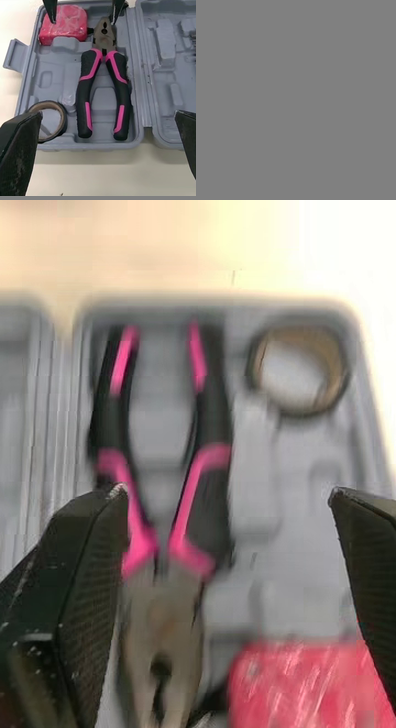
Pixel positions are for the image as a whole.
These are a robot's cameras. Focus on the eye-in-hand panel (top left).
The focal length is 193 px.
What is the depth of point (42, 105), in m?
0.190
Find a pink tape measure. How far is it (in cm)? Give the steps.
Pixel: (64, 23)
Opposite edges: (42, 25), (86, 25)
Apparent size = 86 - 42 = 44 px
Real size ≈ 5.8 cm
Distance = focal length × real size / apparent size = 193 × 5.8 / 44 = 25.4 cm
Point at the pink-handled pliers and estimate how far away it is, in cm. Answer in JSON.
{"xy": [121, 92], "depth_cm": 18.4}
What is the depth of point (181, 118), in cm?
9.5
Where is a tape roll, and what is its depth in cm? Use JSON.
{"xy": [50, 122], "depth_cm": 18.6}
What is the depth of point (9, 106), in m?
0.213
